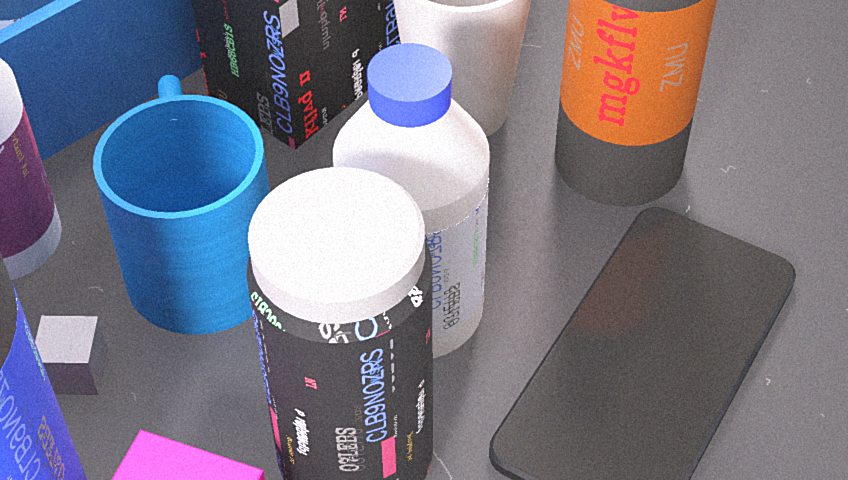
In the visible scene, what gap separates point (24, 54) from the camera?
0.606 m

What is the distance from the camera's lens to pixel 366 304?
430mm

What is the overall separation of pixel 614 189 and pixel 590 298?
6.1cm

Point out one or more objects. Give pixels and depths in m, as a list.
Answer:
- phone (646,357): 0.568 m
- jar (344,326): 0.438 m

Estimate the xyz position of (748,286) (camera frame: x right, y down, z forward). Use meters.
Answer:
(0.138, 0.020, 0.591)

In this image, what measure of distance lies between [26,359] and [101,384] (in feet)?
0.547

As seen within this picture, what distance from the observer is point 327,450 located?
489 mm

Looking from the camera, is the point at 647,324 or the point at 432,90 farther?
the point at 647,324

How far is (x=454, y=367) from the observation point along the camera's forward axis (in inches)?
22.67

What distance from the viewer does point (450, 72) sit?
492 millimetres

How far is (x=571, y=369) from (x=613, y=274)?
2.10 inches

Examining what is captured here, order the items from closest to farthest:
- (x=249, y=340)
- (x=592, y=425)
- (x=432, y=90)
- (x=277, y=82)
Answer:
(x=432, y=90) → (x=592, y=425) → (x=249, y=340) → (x=277, y=82)

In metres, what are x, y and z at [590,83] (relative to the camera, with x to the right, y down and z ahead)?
(0.070, -0.066, 0.584)

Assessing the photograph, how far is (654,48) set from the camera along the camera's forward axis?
558 millimetres

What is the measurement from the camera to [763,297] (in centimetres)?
58.8

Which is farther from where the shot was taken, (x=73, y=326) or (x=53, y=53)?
(x=53, y=53)

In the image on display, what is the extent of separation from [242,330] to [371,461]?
0.117 meters

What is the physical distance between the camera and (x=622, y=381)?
56.1 centimetres
